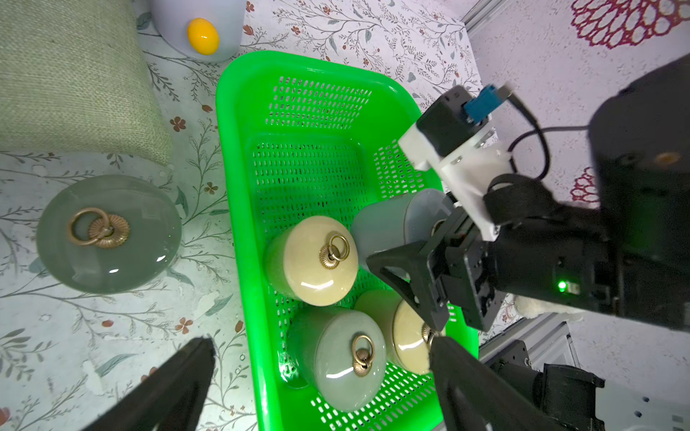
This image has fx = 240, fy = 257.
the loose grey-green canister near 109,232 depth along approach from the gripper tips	7.0 cm
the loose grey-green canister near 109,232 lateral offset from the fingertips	Left: 14.1 cm
